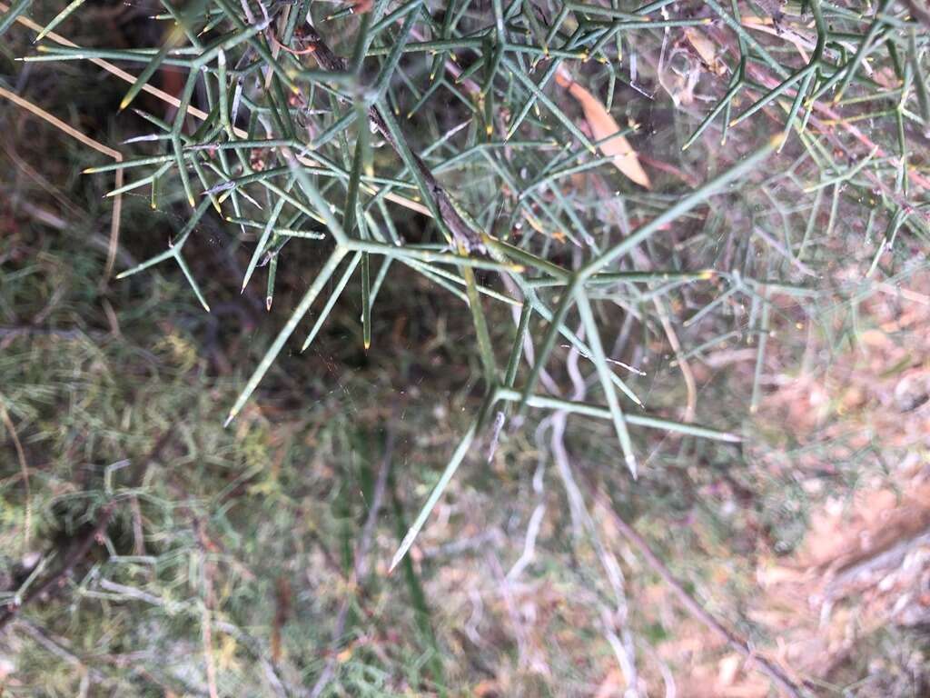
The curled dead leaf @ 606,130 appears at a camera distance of 38.4 centimeters.
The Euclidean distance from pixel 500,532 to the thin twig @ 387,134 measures 30.2 centimeters.
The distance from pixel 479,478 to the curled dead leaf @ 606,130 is 20.6 centimeters.
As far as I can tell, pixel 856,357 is 55.0 centimeters from the camera.
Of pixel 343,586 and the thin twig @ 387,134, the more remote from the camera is pixel 343,586.
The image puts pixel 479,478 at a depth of 51.1 centimeters.
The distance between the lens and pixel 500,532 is 52.1 centimeters.
